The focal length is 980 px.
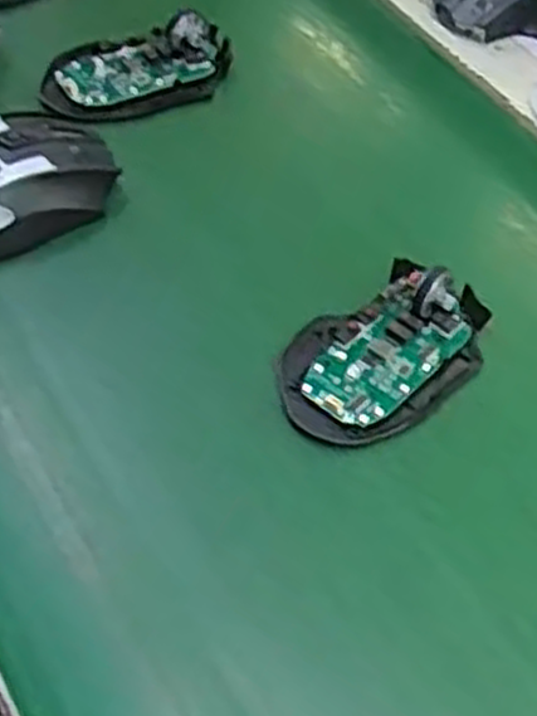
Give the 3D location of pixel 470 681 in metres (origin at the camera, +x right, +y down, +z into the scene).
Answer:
(0.081, 0.130, 0.383)

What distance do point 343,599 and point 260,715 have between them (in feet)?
0.192

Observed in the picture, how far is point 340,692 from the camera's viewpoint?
37.5cm

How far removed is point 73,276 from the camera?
51.2 centimetres

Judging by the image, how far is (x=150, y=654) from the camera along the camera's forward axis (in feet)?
1.252

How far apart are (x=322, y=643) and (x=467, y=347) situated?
17.1cm

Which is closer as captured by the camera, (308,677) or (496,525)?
(308,677)

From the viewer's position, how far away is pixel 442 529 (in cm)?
42.6

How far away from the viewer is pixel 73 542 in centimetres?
41.6

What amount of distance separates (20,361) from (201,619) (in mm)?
160

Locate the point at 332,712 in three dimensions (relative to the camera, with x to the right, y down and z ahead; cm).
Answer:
(2.5, 13.7, 37.1)

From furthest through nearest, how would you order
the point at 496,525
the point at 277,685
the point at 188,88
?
the point at 188,88, the point at 496,525, the point at 277,685

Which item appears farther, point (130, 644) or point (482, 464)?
point (482, 464)

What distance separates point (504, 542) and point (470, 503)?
0.076ft

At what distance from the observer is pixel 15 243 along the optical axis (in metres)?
0.514

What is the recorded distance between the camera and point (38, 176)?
522mm

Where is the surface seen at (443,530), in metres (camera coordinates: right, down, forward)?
(0.077, 0.076, 0.425)

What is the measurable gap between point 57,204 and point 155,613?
9.13 inches

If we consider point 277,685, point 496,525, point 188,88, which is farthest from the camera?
point 188,88

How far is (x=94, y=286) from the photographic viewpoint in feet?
1.664

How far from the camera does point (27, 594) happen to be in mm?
399

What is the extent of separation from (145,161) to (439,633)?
30.6 cm
